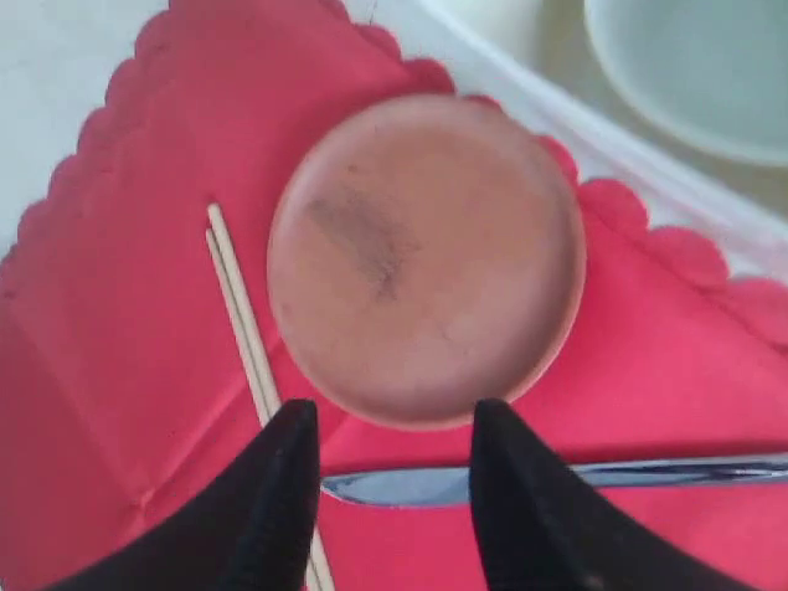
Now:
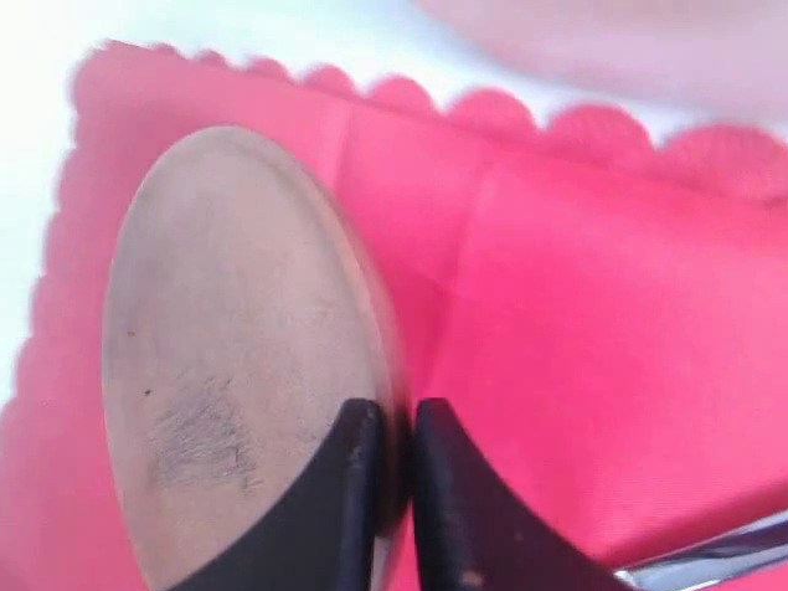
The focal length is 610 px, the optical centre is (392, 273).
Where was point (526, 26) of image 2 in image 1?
[581, 101]
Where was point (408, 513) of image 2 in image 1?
on the gripper
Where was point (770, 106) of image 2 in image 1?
[709, 229]
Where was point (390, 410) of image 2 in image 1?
on the gripper
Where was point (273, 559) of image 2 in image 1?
on the gripper
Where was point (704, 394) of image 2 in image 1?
[602, 384]
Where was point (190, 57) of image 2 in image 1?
out of view
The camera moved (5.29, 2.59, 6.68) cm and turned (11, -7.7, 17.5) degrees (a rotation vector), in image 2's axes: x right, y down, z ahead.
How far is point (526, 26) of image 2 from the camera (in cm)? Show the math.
Same point in image 1: (581, 101)
Lens distortion: small
Corrected for the turn = (581, 101) rotated by (-11, 7.7, -17.5) degrees = (619, 155)
Disparity in y = 155 - 26 = 129 px
Pixels from centre = 155 - 273 = -118 px
Depth = (focal length * move down - pixels from centre * move ahead) / disparity = (610 * 2.59 - (-118) * 6.68) / 129 = (1579.9 - (-788.24)) / 129 = 2368.14 / 129 = 18.4 cm
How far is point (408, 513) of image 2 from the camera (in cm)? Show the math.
Same point in image 1: it moves with the camera, so can't triangulate
Depth: about 11.1 cm
